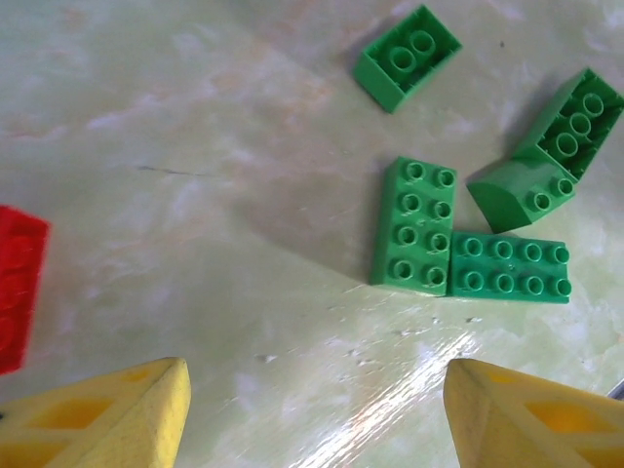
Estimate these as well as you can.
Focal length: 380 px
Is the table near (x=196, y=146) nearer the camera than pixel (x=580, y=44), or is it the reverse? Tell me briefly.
The table near (x=196, y=146).
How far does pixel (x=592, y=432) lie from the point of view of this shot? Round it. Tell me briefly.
Approximately 6 centimeters.
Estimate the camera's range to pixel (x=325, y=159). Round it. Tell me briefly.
Somewhere near 20 centimeters.
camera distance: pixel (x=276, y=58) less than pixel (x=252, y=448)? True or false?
false
